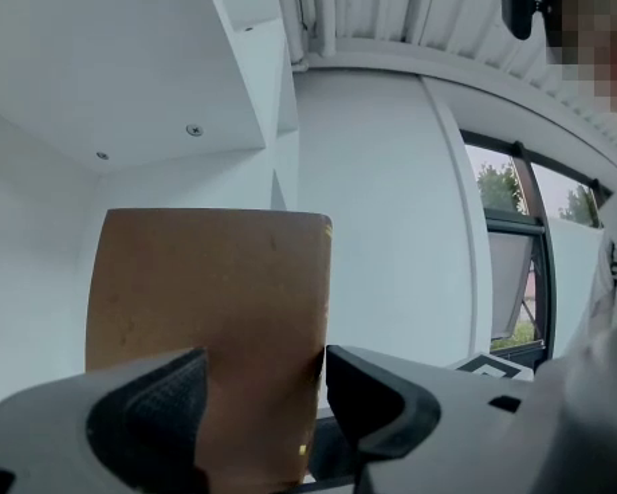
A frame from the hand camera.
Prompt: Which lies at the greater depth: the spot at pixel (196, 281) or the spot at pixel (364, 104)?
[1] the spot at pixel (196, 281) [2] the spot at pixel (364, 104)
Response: 2

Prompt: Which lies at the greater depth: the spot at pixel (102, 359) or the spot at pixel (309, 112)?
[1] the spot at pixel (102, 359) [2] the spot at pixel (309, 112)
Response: 2

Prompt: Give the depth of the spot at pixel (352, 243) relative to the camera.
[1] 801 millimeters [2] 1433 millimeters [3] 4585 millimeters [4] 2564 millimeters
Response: 1

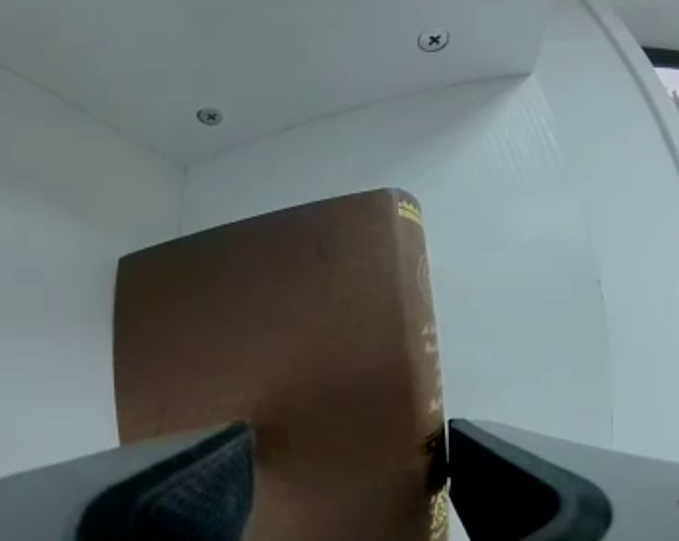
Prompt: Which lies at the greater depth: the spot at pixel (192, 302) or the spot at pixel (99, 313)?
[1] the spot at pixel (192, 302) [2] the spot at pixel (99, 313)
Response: 2

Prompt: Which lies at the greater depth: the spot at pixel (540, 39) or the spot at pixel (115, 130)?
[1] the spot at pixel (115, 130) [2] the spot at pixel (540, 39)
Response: 1

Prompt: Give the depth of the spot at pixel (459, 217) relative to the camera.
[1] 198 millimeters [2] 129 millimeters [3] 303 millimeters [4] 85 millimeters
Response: 2

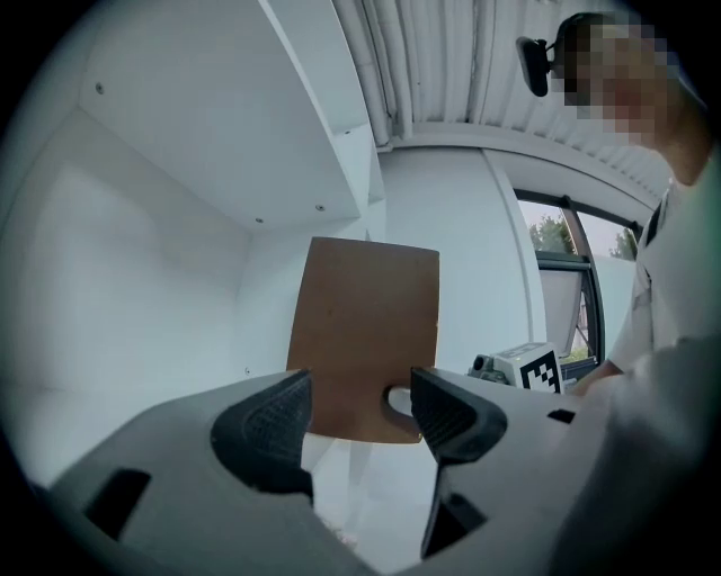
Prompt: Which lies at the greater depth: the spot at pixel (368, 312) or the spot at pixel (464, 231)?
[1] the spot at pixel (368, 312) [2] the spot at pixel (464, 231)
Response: 2

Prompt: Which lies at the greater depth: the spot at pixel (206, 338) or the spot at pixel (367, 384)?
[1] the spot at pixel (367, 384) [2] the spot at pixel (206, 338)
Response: 2

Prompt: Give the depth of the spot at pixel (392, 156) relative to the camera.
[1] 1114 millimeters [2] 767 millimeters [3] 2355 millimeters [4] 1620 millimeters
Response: 1

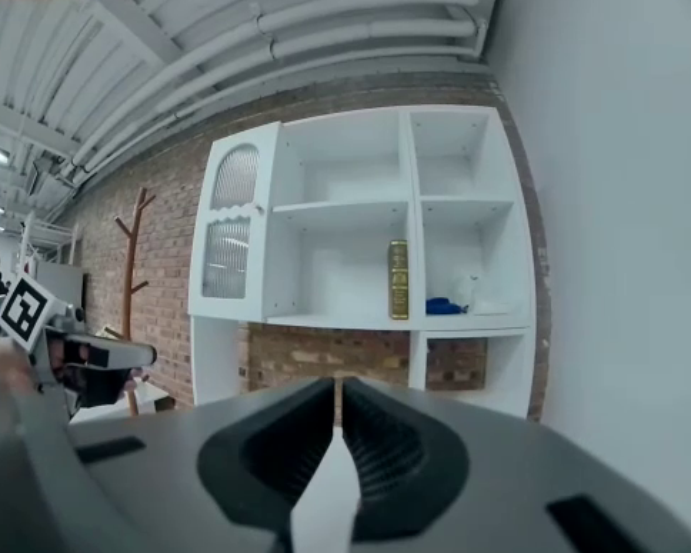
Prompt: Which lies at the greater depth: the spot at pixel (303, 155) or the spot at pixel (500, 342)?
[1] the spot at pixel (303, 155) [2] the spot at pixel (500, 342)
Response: 1

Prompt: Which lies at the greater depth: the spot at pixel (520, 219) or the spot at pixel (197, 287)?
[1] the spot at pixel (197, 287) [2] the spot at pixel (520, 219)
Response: 1

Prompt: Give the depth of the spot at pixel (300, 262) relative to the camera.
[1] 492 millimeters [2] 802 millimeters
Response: 2

